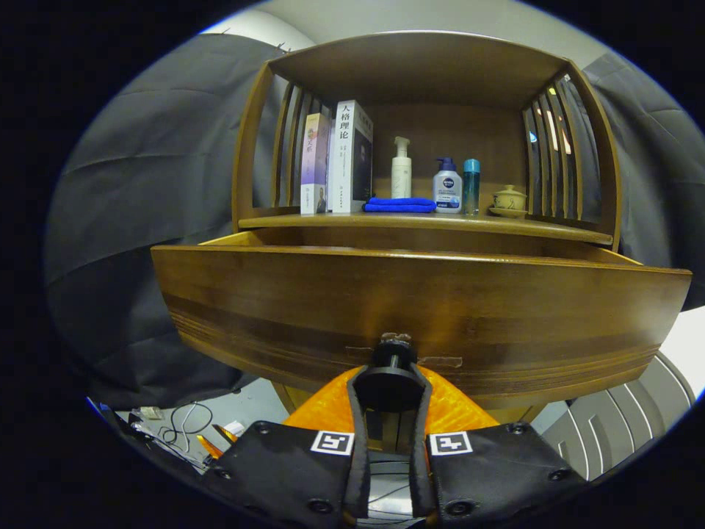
Input: What's the camera's distance to the spot at pixel x=222, y=413? Answer in a sentence.
Output: Judging by eye, the spot at pixel x=222, y=413 is 698mm from the camera.
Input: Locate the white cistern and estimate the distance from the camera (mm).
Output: I can't spot any white cistern.
Input: Point to a drawer knob, then give the depth in mm.
Output: x=393, y=355, 127mm
Input: How far into the scene is the spot at pixel x=478, y=386, counting from the camera? Answer in a sentence.
Output: The distance between the lens and the spot at pixel x=478, y=386 is 131mm.
Input: If I'm looking through this camera, how far away is the small lidded cup? Answer in a sentence.
Output: The small lidded cup sits 412mm from the camera.
